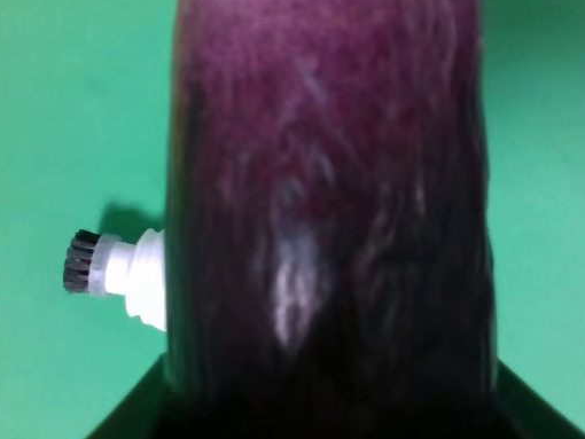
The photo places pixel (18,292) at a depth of 0.309 m.
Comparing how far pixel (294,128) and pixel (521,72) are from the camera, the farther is pixel (521,72).
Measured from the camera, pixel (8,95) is 0.301 m away.
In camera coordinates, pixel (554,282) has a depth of 0.293 m.
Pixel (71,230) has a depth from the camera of 0.305 m.
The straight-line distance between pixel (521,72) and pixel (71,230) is 0.201 m.
